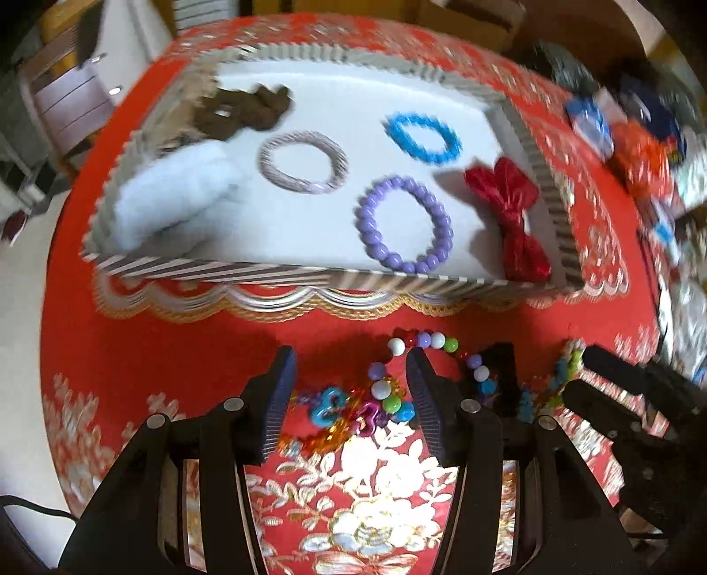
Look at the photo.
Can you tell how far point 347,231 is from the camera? Approx. 16.1 centimetres.
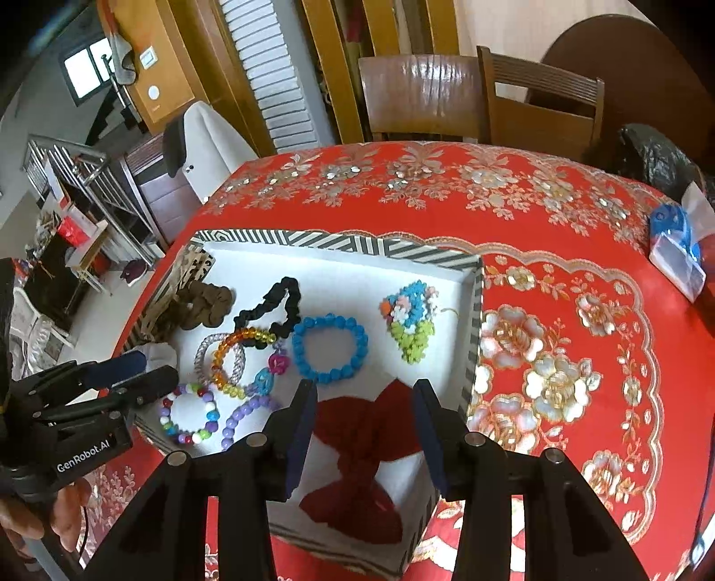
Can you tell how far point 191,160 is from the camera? Approx. 59.9 centimetres.
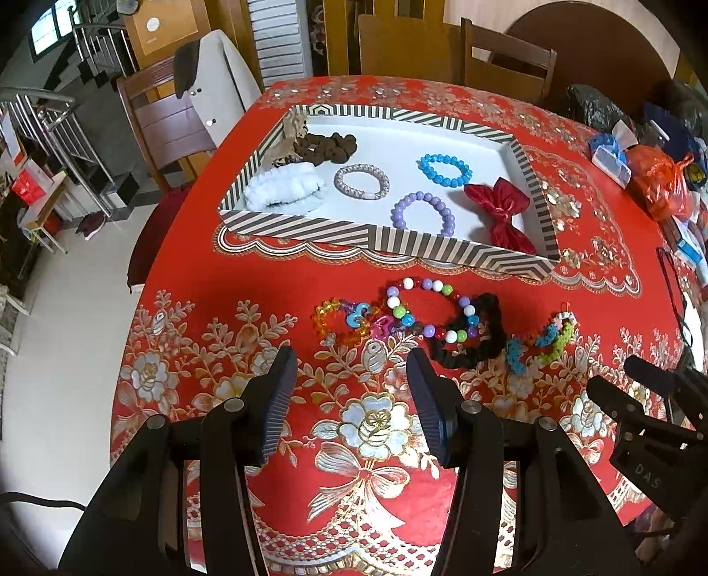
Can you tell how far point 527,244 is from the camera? Approx. 22.6 centimetres.
